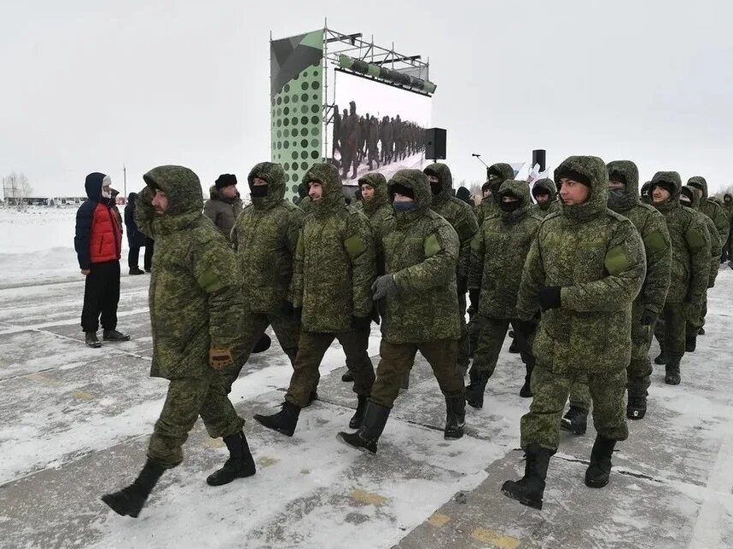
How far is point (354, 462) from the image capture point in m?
3.72

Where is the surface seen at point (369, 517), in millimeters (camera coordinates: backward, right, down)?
(-3039, 14, 1253)

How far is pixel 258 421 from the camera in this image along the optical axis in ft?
14.0

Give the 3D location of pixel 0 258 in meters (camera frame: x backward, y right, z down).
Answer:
(-14.51, -8.89, -0.39)

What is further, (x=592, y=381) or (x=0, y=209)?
(x=0, y=209)

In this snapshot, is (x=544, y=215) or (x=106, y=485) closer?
(x=106, y=485)

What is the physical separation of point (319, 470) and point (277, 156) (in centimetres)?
1630

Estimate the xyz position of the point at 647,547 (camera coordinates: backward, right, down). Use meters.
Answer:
(-2.77, 1.34, 1.30)

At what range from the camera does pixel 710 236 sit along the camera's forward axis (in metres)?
5.52

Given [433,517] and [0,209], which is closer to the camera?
[433,517]

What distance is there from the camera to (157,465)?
3012 millimetres

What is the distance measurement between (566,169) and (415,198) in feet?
3.31

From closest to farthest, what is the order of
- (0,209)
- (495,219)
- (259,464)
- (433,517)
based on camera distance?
(433,517) → (259,464) → (495,219) → (0,209)

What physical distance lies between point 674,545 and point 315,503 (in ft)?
5.90

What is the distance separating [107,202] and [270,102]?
13752 millimetres

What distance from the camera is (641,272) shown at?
3044 mm

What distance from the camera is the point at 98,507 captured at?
10.3ft

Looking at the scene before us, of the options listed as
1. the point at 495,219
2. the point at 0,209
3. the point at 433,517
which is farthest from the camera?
the point at 0,209

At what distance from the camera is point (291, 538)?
284 centimetres

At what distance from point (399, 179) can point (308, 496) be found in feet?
6.55

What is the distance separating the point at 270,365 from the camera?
19.5 ft

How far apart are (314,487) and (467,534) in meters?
0.93

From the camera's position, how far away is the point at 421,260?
382 centimetres
